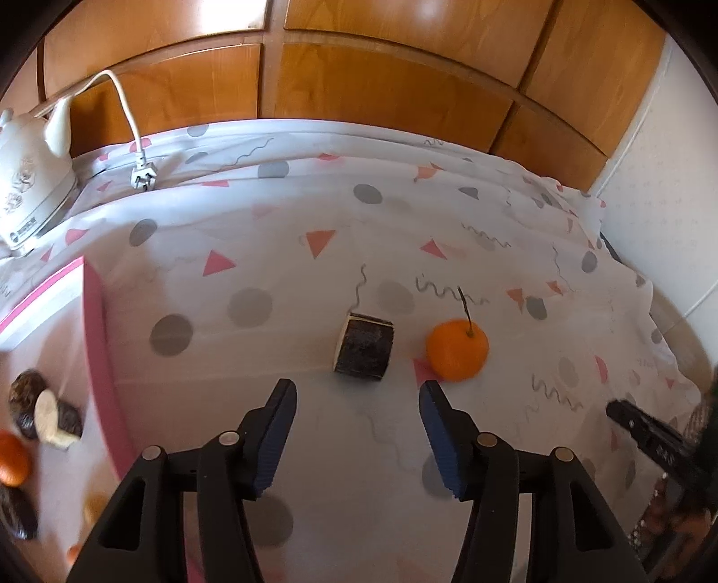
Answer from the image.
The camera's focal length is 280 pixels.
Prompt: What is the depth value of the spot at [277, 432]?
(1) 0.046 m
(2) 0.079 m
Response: (2)

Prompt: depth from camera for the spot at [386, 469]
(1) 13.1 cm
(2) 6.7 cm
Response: (1)

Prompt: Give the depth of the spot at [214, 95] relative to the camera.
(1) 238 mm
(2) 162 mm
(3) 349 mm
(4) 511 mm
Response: (1)

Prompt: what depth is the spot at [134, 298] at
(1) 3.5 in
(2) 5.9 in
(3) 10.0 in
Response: (2)

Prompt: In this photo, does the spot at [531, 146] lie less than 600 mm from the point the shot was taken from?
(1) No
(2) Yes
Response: (2)

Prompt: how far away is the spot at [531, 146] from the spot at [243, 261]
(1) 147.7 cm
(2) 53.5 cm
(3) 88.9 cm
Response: (2)

